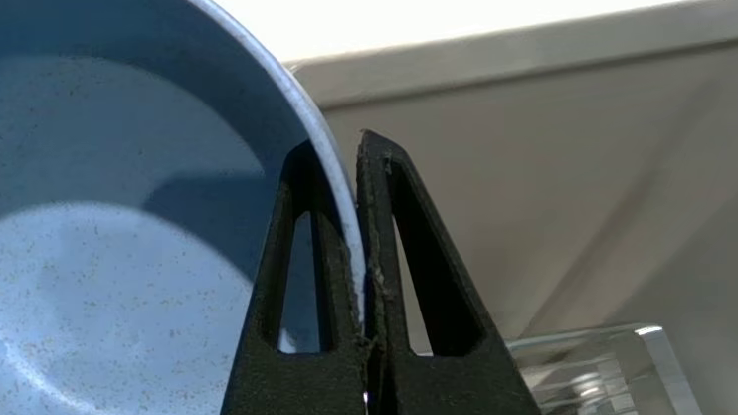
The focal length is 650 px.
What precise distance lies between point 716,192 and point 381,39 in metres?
0.483

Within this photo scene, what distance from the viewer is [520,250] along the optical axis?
2.258 ft

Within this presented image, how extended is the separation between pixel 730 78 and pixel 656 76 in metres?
0.067

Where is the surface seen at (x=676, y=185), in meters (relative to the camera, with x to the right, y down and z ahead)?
(0.289, -0.021, 0.663)

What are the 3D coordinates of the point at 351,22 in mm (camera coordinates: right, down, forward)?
(-12, -103, 360)

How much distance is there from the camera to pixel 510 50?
0.383 metres

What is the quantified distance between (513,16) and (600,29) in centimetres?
5.8

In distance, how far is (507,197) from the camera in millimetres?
582

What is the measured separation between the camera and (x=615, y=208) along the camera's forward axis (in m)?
0.665

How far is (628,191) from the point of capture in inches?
25.40

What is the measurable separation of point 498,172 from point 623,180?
0.489 feet

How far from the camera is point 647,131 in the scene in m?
0.557

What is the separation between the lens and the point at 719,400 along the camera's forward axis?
48.4cm

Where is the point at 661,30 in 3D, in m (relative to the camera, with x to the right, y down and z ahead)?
(0.171, -0.106, 0.409)

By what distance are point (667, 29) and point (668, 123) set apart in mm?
161

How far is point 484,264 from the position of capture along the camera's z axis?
2.263 ft

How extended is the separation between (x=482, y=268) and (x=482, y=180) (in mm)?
176

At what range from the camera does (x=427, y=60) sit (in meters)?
0.369
